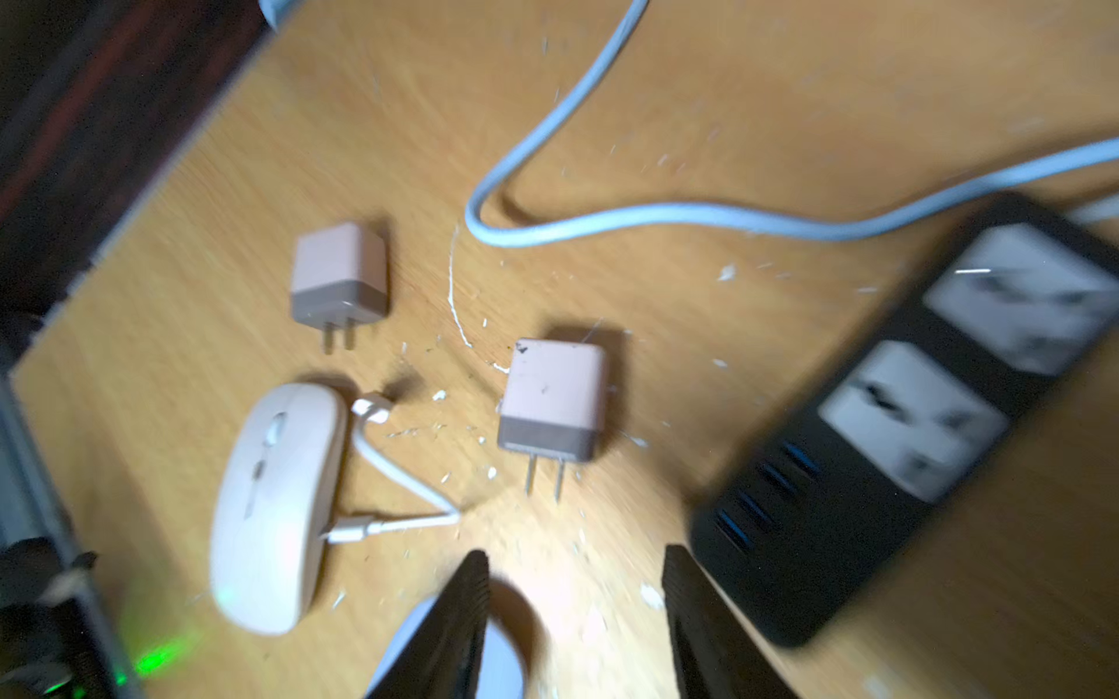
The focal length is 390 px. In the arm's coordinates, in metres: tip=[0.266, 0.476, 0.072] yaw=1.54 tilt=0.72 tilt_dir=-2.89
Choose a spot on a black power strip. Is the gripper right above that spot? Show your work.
Black power strip: at (878, 485)
Where the gripper would land: (620, 517)
Gap right in the picture ≈ 0.083 m
Gap up in the picture ≈ 0.017 m
Picture right, in the arm's axes = (cos(yaw), sin(yaw)) = (cos(1.54), sin(1.54)) = (0.031, 1.000)
Picture up, in the arm's axes = (-sin(yaw), cos(yaw)) = (-1.000, 0.031)
Move = gap right · picture right + gap up · picture up = 0.083 · (0.031, 1.000) + 0.017 · (-1.000, 0.031) = (-0.014, 0.084) m
Target = tip + move = (0.266, 0.476) + (-0.014, 0.084) = (0.252, 0.560) m
Distance to move = √((-0.014)² + 0.084²) = 0.085 m
Lined up (within 0.02 m)? 0.085 ≥ 0.02, so no
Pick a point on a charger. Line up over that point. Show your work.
Charger: at (553, 400)
Where the gripper would land: (620, 517)
Gap right in the picture ≈ -0.022 m
Gap up in the picture ≈ 0.043 m
Picture right, in the arm's axes = (cos(yaw), sin(yaw)) = (cos(1.54), sin(1.54)) = (0.031, 1.000)
Picture up, in the arm's axes = (-sin(yaw), cos(yaw)) = (-1.000, 0.031)
Move = gap right · picture right + gap up · picture up = -0.022 · (0.031, 1.000) + 0.043 · (-1.000, 0.031) = (-0.044, -0.021) m
Target = tip + move = (0.266, 0.476) + (-0.044, -0.021) = (0.222, 0.455) m
Distance to move = √((-0.044)² + (-0.021)²) = 0.049 m
Lined up before moving (within 0.02 m)? 0.049 ≥ 0.02, so no
